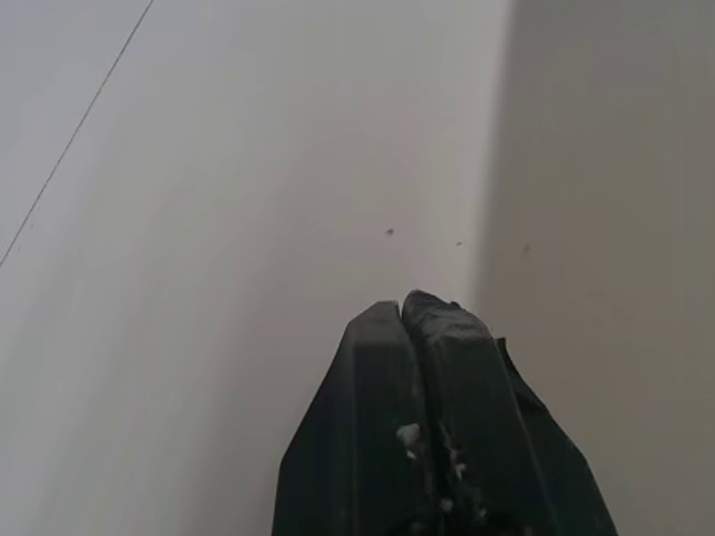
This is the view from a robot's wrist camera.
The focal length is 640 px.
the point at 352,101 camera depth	7.4 inches
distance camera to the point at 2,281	7.1 inches
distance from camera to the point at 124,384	6.4 inches
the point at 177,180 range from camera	7.3 inches
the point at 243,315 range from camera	6.5 inches
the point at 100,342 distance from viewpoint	6.6 inches
